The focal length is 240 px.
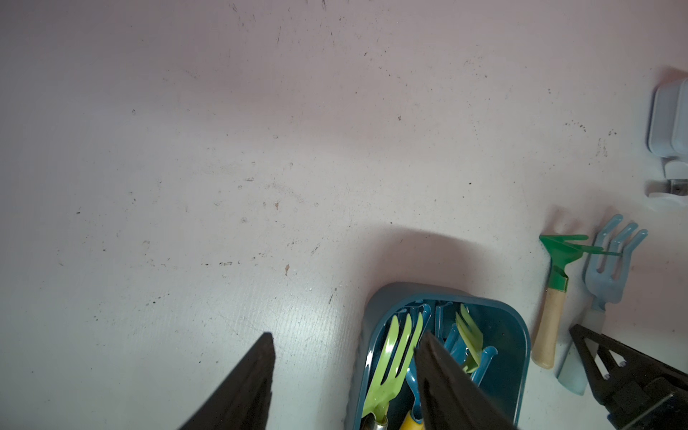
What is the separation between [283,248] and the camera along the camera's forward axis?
249 mm

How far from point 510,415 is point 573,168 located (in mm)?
281

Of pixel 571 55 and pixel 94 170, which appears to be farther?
pixel 571 55

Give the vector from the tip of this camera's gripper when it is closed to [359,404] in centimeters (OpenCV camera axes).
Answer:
(1.2, 10.4, 11.1)

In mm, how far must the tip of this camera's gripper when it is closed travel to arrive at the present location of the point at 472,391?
46

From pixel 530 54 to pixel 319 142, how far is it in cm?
27.4

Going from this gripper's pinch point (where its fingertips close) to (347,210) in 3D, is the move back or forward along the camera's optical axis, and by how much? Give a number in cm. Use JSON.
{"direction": "forward", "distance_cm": 16.3}

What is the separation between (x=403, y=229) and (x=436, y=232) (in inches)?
1.58

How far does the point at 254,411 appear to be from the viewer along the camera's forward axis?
3.14 inches

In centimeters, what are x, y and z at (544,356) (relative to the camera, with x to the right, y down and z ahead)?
(24.1, 16.2, 28.9)

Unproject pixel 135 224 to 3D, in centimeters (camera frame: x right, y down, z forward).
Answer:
(-19.5, 1.0, 22.4)

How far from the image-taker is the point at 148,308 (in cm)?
23.0

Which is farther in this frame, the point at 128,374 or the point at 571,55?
the point at 571,55

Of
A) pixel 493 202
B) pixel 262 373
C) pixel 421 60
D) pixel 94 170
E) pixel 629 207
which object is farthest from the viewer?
pixel 629 207

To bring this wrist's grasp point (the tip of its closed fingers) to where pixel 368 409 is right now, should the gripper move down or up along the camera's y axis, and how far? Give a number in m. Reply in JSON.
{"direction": "down", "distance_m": 0.120}

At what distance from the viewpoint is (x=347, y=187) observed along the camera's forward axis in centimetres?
25.7

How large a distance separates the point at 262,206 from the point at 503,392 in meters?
0.31

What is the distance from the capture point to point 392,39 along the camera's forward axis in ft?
0.84

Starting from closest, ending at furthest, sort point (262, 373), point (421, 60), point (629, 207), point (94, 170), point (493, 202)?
point (262, 373) → point (94, 170) → point (421, 60) → point (493, 202) → point (629, 207)

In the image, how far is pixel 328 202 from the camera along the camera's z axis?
0.834 ft

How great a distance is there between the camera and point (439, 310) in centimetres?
27.0

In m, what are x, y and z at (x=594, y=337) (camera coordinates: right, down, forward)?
(0.310, 0.145, 0.298)

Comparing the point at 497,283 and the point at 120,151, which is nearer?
the point at 120,151

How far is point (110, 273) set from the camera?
223 millimetres

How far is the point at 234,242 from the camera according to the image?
24.0 cm

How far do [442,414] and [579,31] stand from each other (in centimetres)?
43.5

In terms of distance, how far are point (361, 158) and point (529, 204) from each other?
219mm
